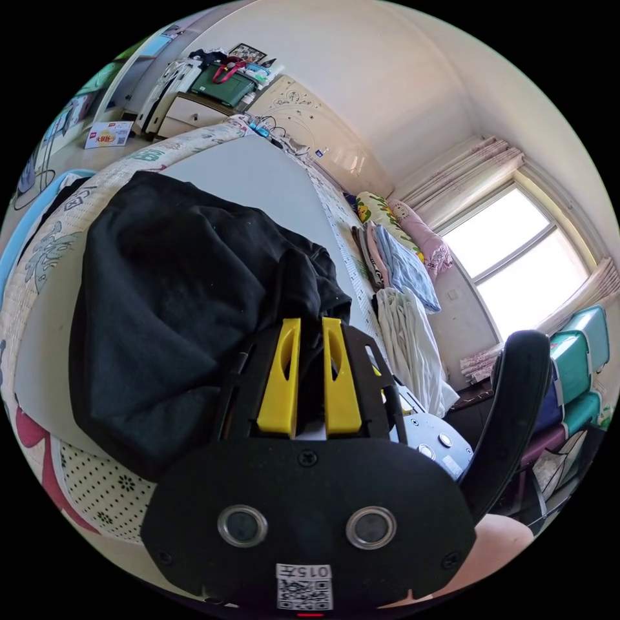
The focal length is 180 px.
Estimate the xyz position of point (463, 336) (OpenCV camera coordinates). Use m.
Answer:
(1.509, 0.208, 1.430)

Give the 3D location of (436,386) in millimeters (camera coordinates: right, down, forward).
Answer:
(379, 216, 453)

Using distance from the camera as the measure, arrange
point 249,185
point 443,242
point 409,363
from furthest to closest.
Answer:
1. point 443,242
2. point 409,363
3. point 249,185

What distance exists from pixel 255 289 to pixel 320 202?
83.3 centimetres

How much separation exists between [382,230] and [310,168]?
4.031 ft

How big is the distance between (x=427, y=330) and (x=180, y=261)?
603 millimetres

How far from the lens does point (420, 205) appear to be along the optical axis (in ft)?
6.08

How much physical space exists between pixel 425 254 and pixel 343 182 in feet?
4.98

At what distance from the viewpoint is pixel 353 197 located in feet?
6.04

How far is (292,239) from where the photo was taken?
0.925 ft

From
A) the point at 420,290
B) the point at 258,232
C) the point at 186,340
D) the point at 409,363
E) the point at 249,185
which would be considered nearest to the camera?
the point at 186,340

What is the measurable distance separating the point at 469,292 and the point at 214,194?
2168 millimetres

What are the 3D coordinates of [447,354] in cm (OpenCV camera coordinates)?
(136.2, 39.1, 149.8)

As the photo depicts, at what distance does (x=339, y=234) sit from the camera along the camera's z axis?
70.0 centimetres

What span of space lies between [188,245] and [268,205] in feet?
1.06

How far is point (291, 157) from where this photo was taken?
1.15 m

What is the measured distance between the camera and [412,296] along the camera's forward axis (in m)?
0.53

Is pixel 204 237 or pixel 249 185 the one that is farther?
pixel 249 185

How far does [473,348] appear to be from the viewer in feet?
4.36

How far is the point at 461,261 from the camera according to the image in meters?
1.70

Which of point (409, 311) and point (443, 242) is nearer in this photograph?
point (409, 311)

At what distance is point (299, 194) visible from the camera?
0.62m

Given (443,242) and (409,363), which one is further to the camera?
(443,242)
